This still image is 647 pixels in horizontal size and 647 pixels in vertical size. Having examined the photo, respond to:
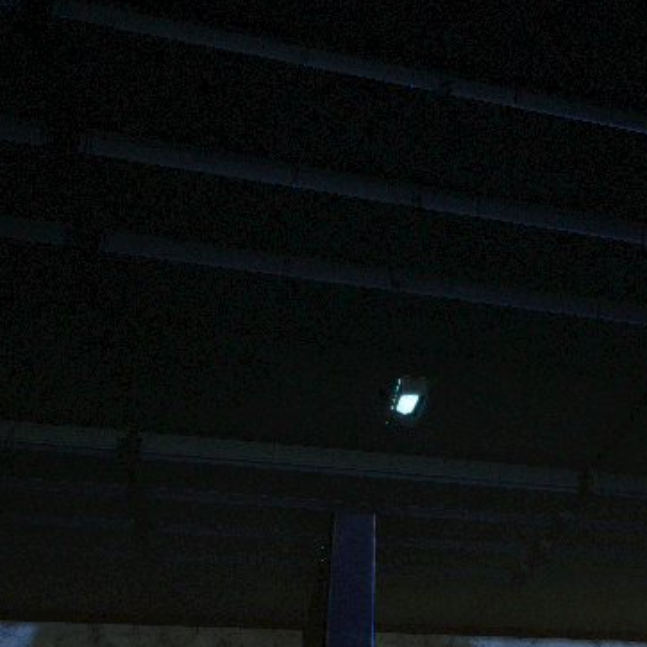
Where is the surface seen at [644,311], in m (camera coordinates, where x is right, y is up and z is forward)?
(3.19, 0.11, 5.25)

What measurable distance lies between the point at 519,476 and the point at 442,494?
107 centimetres

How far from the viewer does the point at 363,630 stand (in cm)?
700

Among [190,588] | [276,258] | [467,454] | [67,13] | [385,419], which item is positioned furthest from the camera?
[190,588]

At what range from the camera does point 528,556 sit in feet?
29.2

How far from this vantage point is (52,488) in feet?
26.5

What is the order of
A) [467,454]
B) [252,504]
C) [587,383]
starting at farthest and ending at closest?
[252,504], [467,454], [587,383]

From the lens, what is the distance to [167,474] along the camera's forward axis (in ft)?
25.1

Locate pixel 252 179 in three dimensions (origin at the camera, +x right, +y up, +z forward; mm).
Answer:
(-512, 1118, 4554)

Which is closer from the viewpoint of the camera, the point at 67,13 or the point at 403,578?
the point at 67,13

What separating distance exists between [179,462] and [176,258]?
3222 millimetres

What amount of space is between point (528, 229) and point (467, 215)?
0.55 m

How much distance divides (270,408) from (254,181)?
316 cm

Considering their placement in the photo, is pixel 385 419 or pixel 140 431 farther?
pixel 140 431

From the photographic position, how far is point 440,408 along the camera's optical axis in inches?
265

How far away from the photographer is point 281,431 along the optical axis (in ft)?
23.8

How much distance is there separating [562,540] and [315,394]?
489cm

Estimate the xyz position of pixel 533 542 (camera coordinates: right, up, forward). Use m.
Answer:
(3.28, -3.40, 8.55)

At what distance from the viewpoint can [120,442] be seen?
24.6ft

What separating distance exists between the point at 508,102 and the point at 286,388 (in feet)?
13.1

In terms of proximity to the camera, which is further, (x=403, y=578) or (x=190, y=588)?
(x=190, y=588)

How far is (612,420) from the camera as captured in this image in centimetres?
668

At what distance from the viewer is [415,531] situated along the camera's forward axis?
8.46 metres
